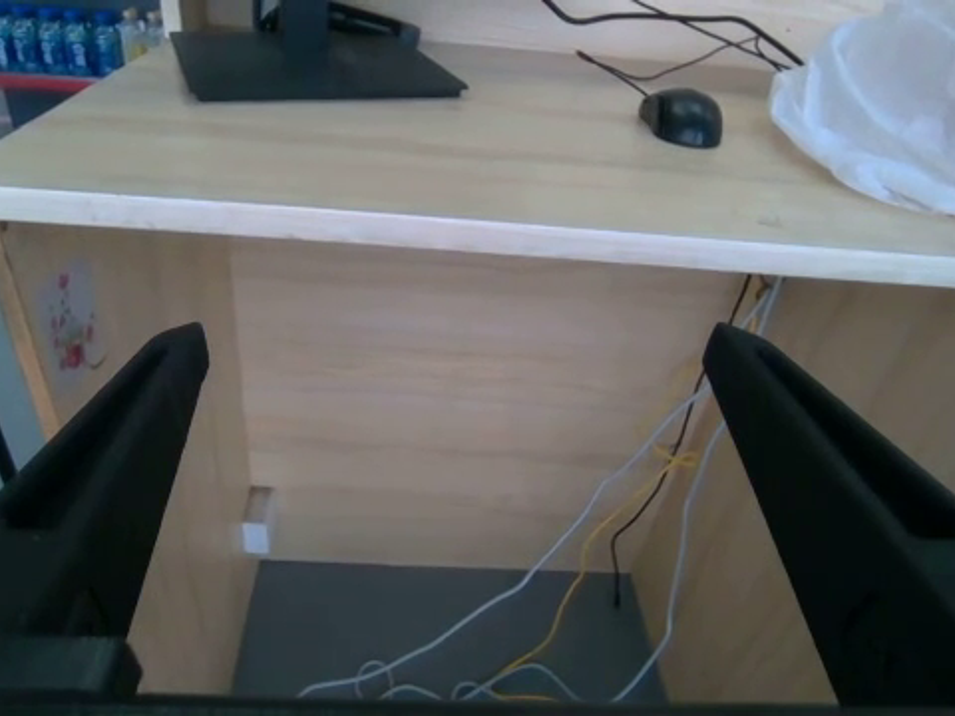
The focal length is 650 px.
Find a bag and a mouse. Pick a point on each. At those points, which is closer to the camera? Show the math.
Bag: pixel (906, 108), depth: about 41.5 cm
Mouse: pixel (681, 112), depth: about 49.7 cm
Depths: 41.5 < 49.7
Closer: bag
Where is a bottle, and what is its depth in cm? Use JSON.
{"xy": [26, 32], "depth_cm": 165.7}
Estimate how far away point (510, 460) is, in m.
1.11
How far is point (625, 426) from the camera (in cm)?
106.9
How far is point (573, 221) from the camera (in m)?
0.35
